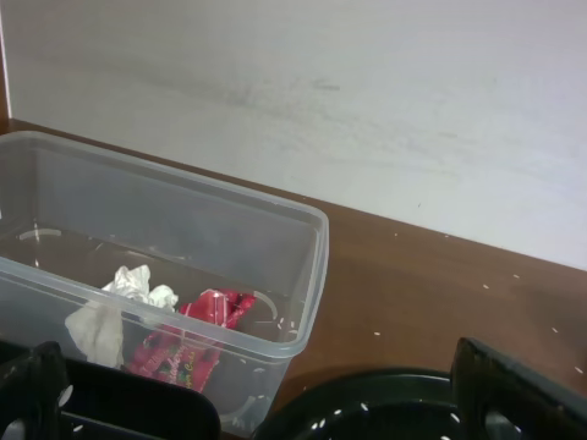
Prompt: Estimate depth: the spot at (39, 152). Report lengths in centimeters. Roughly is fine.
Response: The camera is 38 centimetres from the spot at (39, 152).

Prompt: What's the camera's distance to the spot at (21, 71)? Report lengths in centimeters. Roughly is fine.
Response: Depth: 63 centimetres.

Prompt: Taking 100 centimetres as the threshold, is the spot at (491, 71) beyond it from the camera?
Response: no

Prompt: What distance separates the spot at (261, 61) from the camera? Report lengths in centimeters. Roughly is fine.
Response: That's 57 centimetres.

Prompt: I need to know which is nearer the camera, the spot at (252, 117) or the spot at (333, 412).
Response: It's the spot at (333, 412).

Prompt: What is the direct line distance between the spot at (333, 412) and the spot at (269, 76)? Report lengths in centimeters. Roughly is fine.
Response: The distance is about 46 centimetres.

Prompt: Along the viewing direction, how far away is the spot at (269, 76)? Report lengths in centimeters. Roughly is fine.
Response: Around 58 centimetres.

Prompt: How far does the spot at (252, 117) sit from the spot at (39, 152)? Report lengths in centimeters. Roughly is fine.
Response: About 31 centimetres.

